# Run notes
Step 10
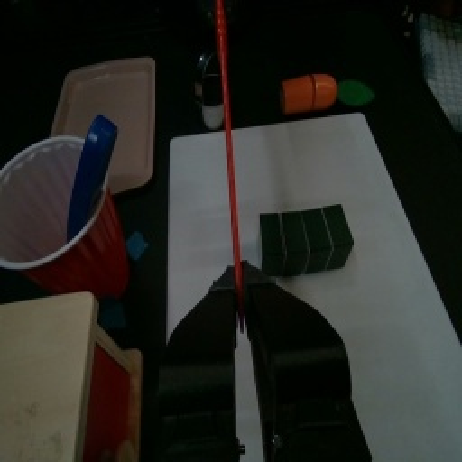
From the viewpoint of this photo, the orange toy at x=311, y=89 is 0.374 metres away.
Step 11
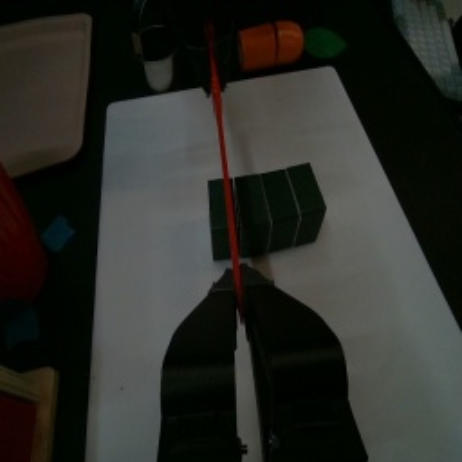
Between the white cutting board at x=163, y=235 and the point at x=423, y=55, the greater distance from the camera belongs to the point at x=423, y=55.
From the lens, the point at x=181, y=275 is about 0.231 metres away.
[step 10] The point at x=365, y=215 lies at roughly 0.318 metres from the camera.
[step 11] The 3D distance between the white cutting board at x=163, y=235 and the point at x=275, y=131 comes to 0.143 metres.
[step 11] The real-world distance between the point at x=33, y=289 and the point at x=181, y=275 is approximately 0.120 metres.
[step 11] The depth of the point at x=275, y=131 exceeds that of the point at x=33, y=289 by 0.069 metres.
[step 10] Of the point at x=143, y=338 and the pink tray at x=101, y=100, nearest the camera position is the point at x=143, y=338.
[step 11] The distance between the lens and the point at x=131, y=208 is 0.259 metres.
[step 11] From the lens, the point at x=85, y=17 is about 0.387 metres away.
